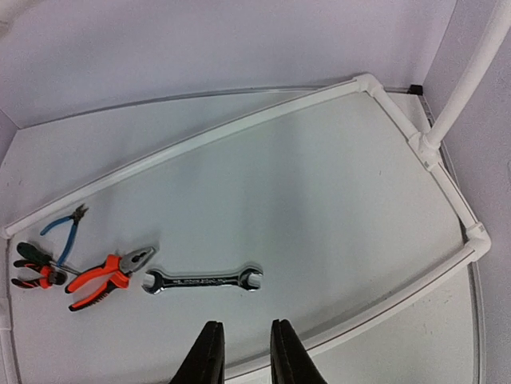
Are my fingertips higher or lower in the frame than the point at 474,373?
Higher
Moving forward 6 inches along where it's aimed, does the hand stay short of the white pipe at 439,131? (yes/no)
Yes
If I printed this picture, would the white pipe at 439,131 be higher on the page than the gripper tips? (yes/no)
Yes
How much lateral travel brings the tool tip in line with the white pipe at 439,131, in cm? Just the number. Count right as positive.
30.0
